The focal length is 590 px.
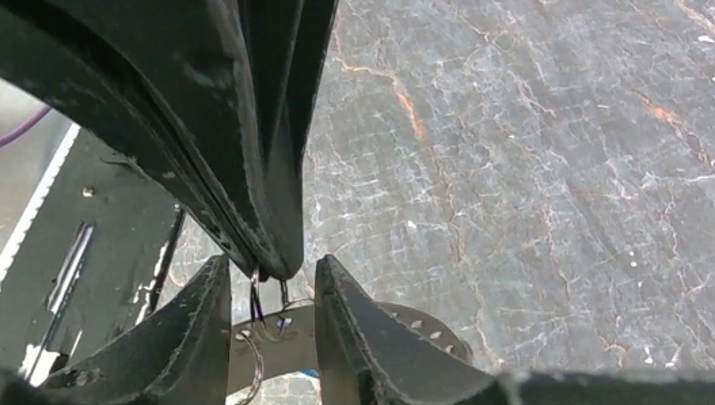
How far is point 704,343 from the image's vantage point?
33.8 centimetres

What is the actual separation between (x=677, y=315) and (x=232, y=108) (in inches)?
12.90

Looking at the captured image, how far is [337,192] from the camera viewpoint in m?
0.420

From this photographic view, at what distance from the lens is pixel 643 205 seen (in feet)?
1.299

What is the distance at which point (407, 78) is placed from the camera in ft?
1.610

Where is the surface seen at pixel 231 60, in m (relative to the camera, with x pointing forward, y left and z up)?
(0.086, 0.019, 0.021)

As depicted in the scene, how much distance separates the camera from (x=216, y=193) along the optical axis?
119mm

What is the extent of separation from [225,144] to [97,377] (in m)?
0.048

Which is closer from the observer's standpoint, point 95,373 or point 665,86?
point 95,373

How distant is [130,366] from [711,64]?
0.509 m

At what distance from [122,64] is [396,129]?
37.4 centimetres

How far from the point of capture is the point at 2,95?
1.709 feet

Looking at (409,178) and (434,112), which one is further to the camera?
(434,112)

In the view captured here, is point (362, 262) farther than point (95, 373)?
Yes

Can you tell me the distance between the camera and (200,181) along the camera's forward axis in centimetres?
11.6

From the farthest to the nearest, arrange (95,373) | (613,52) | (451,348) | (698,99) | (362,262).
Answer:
(613,52) > (698,99) > (362,262) > (451,348) > (95,373)

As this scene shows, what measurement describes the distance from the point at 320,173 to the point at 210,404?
0.339 metres

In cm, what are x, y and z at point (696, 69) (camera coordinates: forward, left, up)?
(47.0, -24.9, 9.8)

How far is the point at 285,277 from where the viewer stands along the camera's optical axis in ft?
0.493

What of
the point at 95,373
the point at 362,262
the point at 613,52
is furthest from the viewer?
the point at 613,52

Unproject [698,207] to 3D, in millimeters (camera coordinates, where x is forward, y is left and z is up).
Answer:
(393, -208, -3)

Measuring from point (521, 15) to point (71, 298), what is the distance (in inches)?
17.02

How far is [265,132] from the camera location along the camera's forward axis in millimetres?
125
